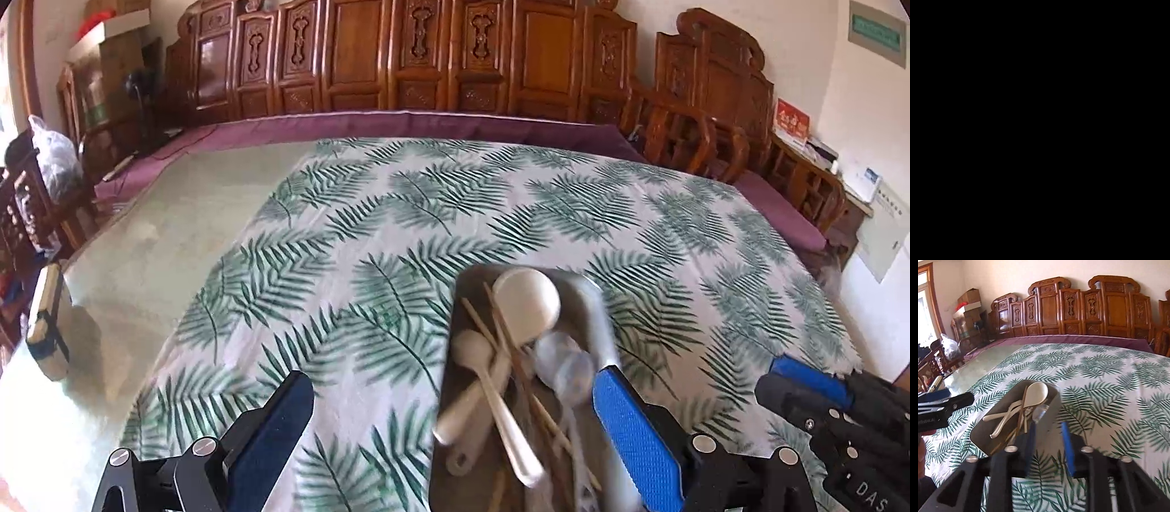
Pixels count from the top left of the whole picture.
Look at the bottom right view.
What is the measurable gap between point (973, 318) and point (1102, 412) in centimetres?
207.0

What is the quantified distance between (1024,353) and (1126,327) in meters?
0.969

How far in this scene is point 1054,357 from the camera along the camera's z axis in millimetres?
550

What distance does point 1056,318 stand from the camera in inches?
48.74

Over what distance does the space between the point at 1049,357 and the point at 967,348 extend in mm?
1515

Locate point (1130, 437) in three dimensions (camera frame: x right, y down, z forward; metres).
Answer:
(0.172, 0.101, 0.199)

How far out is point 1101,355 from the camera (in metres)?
0.501

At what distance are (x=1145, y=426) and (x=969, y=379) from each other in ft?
2.274

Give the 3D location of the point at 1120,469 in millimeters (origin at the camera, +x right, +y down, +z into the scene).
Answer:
(47, 50, 56)

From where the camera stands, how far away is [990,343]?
163.1 cm

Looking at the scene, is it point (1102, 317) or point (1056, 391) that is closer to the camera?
point (1056, 391)

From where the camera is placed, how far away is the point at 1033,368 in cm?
49.7

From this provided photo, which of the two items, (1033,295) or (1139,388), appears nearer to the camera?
(1139,388)

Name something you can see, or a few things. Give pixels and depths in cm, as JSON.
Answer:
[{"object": "carved wooden bench", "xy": [1081, 312], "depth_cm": 108.5}, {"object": "purple cushion", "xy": [1070, 340], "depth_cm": 103.8}, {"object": "tray", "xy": [1049, 419], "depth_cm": 25.5}]

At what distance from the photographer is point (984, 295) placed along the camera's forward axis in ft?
5.024

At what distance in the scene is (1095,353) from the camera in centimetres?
51.8

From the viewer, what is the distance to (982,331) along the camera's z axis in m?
1.623

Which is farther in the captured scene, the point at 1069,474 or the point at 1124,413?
the point at 1124,413
